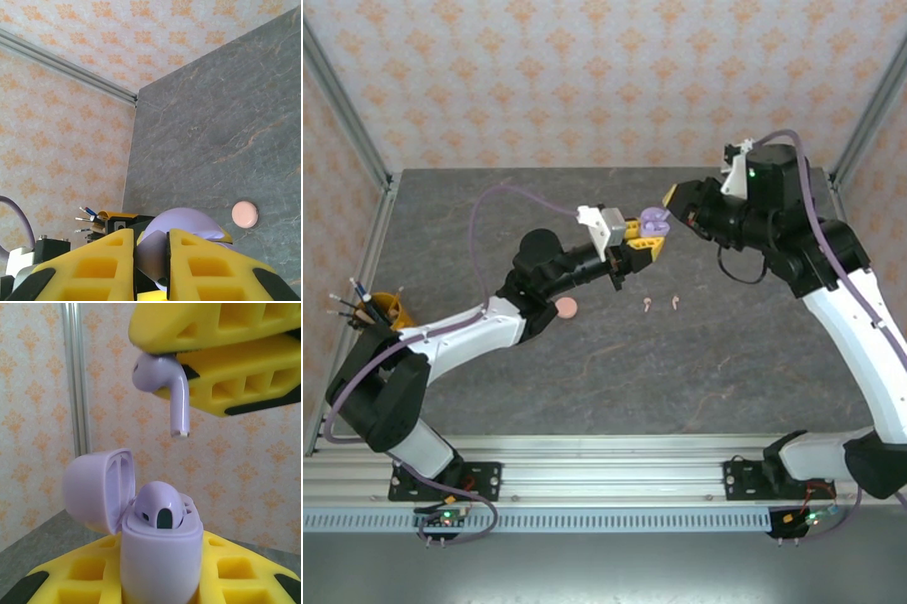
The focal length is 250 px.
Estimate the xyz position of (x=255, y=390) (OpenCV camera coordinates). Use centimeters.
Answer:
(4.2, -2.5, 9.7)

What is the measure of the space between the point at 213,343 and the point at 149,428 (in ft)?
1.995

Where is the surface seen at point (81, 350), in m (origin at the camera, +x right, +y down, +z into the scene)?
(-0.191, -0.285, 0.683)

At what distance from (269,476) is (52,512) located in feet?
1.945

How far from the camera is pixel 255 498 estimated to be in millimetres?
619

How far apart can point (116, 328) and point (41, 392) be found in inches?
9.87

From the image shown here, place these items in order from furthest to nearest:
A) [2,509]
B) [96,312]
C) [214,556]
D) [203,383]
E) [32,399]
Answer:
1. [96,312]
2. [32,399]
3. [2,509]
4. [203,383]
5. [214,556]

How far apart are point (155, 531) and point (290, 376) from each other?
0.263 ft

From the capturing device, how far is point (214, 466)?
2.094 ft

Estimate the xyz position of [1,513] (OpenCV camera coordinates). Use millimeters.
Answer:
(-335, 135, 559)

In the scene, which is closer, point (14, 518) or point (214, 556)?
point (214, 556)

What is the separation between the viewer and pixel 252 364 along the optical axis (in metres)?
0.085

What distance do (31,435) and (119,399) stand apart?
246 millimetres

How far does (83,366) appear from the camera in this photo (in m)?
0.696

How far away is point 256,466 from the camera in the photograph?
23.52 inches

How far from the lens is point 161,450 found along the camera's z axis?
68.4 centimetres

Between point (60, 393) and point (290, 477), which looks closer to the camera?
point (290, 477)

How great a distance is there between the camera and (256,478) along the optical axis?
605mm

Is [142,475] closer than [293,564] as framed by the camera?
No

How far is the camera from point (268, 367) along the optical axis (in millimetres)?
86

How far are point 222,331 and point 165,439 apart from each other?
1.968 feet

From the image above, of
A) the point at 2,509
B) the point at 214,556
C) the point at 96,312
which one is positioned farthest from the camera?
the point at 96,312

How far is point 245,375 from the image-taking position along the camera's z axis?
88 mm
